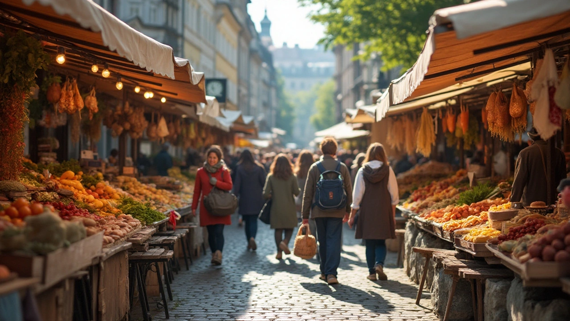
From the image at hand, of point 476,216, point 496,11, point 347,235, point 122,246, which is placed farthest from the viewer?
point 347,235

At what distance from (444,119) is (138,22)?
20.5 m

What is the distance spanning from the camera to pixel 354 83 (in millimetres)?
66875

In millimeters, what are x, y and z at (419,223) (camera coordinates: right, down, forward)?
(2167, 1006, 10836)

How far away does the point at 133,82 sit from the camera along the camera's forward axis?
10734mm

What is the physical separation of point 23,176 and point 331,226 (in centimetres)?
433

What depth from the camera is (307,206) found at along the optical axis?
400 inches

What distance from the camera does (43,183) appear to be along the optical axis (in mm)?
8781

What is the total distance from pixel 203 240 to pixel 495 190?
6440mm

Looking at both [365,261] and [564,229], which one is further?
[365,261]

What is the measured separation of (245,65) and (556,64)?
59.7m

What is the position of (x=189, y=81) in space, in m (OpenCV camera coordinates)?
(-1.32, -1.09, 9.30)

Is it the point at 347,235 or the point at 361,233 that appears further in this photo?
the point at 347,235

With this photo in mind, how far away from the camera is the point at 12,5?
6.33 m

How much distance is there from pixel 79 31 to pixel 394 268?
7363mm

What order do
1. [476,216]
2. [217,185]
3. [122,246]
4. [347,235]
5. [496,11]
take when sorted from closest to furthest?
[496,11], [122,246], [476,216], [217,185], [347,235]

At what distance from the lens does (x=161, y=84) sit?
10.2 meters

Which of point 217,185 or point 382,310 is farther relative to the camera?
point 217,185

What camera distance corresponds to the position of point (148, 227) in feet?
30.6

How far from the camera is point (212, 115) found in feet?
44.0

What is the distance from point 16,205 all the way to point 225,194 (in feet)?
18.8

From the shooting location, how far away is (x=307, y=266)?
12.1 meters

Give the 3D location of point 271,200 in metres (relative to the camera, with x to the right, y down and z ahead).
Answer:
(-0.26, 0.75, 12.65)
